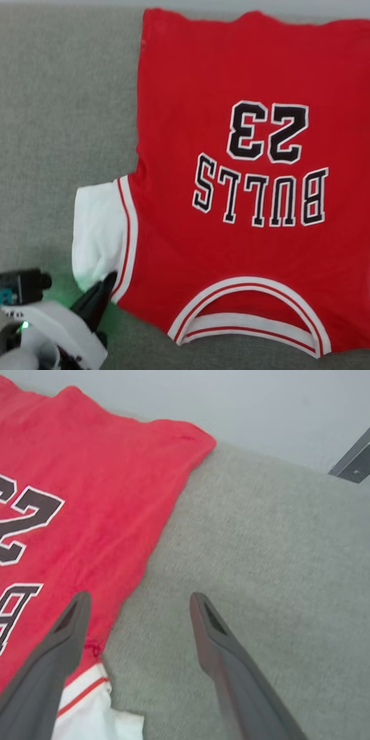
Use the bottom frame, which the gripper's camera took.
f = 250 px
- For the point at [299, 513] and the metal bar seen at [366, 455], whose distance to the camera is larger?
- The metal bar seen at [366, 455].
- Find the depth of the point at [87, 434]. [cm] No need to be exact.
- 28 centimeters.
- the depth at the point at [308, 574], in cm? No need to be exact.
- 25 centimeters.
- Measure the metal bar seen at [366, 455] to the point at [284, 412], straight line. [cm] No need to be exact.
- 18 centimeters.
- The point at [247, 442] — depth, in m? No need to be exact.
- 0.48 meters.
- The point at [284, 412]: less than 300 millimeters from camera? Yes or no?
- No.
